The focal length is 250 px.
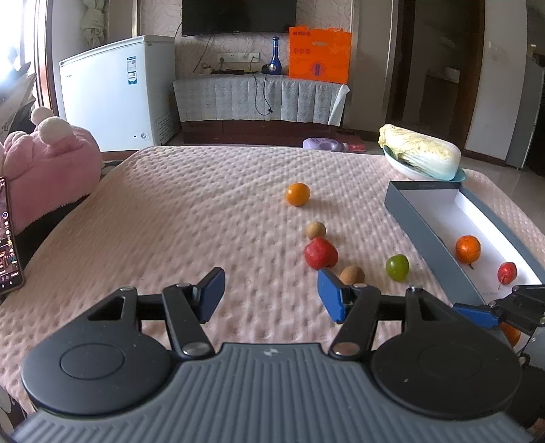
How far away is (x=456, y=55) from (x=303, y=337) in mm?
4000

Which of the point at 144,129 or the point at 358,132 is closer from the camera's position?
the point at 144,129

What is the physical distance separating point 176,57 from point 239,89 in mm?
795

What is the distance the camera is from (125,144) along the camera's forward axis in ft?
5.214

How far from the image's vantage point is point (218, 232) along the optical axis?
31.2 cm

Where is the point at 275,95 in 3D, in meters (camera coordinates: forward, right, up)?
(1.593, 0.024, 0.797)

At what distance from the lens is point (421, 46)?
7.809ft

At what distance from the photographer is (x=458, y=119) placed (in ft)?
6.670

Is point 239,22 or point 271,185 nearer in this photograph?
point 271,185

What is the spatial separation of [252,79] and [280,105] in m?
0.262

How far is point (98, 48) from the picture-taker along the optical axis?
1.146m

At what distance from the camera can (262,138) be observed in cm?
177.0

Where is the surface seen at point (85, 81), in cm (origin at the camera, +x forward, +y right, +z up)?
(127.1, -134.3, 95.1)

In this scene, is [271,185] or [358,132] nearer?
[271,185]

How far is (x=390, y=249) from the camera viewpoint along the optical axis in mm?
294

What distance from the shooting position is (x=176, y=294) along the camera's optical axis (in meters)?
0.091

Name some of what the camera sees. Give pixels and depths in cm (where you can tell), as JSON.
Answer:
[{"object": "pink plush", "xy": [44, 160]}, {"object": "longan", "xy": [353, 274], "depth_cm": 23.6}, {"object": "red fruit", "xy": [320, 254], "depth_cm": 25.4}, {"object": "Chinese cabbage", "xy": [421, 155], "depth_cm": 45.4}, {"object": "phone", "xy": [9, 235]}]

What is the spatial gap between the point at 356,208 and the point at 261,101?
4.840 feet
